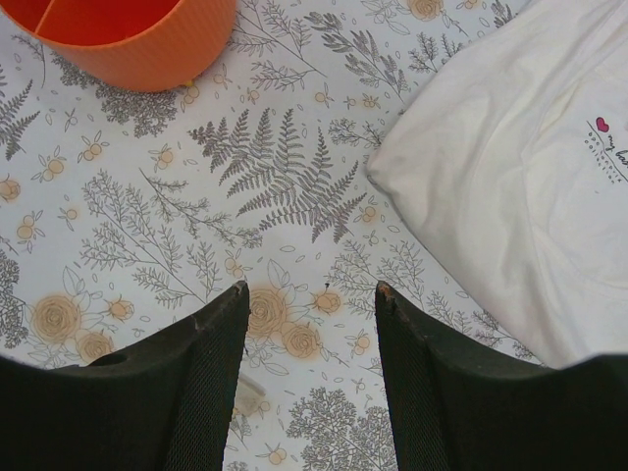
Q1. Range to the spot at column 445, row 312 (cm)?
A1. 32.3 cm, roughly.

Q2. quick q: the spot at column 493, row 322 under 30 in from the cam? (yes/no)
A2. Yes.

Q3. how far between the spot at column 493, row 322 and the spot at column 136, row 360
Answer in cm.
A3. It comes to 31.4 cm.

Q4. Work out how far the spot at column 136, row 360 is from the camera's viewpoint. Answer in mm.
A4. 74 mm, roughly.

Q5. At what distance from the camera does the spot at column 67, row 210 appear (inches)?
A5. About 12.7 in.

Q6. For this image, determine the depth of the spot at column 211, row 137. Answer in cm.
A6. Roughly 32.6 cm from the viewpoint.

